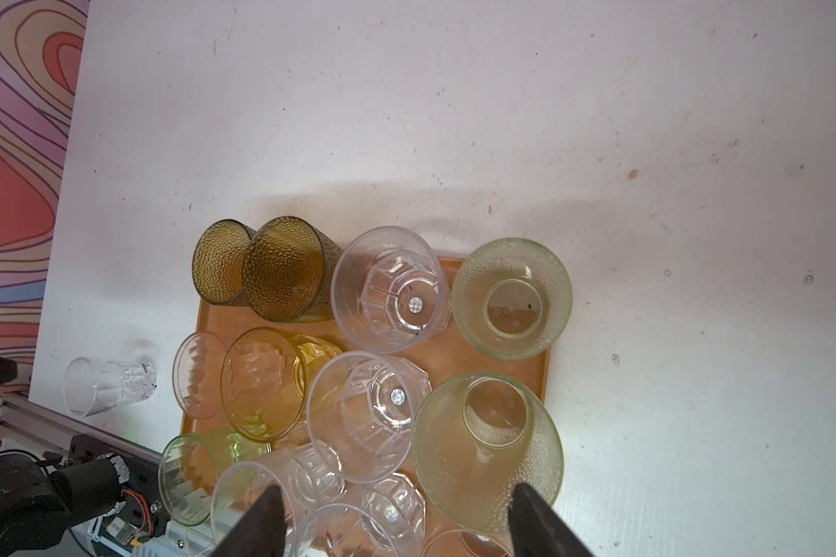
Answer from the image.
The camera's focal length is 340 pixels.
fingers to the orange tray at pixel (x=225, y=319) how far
About 36.9 cm
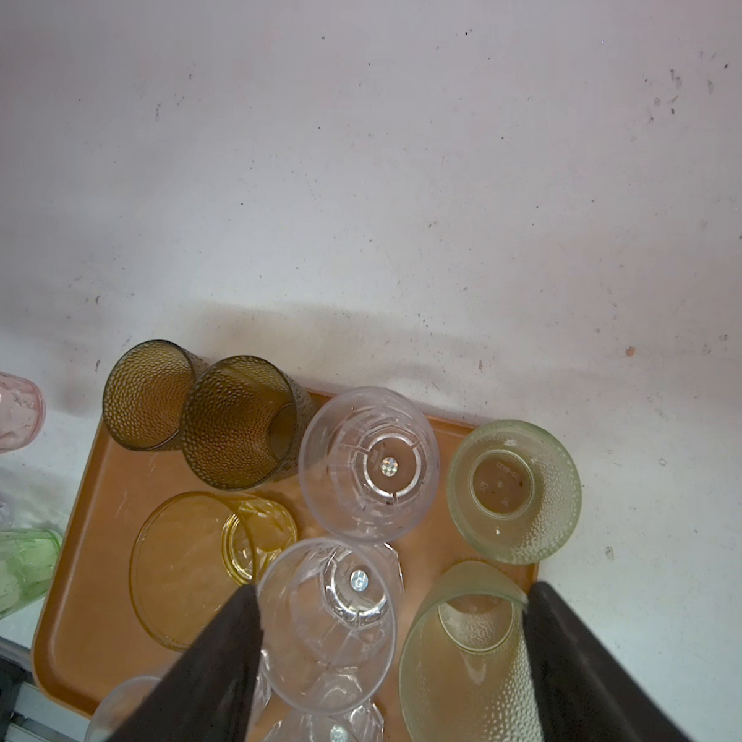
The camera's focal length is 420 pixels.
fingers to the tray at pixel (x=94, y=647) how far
About 38.4 cm
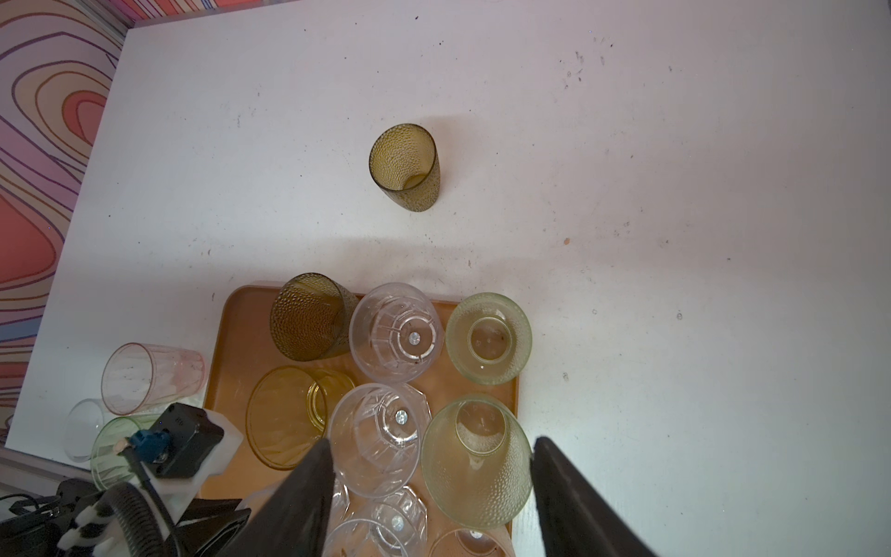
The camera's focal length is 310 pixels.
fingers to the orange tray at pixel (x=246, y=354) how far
About 39.0 cm
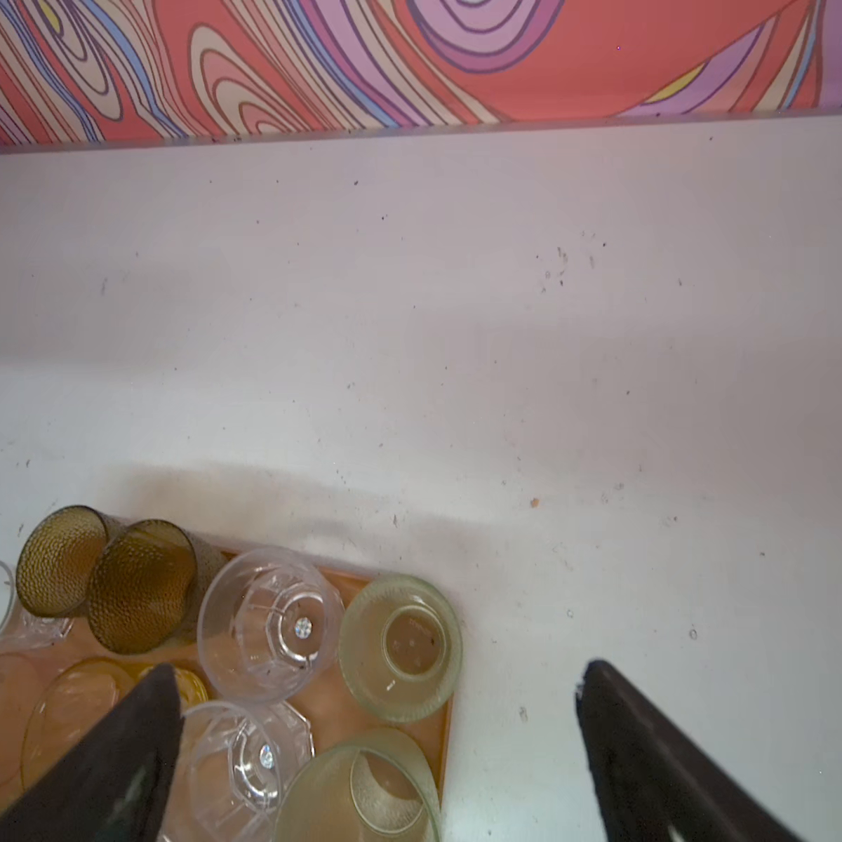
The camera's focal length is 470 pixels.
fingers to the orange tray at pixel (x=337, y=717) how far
About 28.4 cm
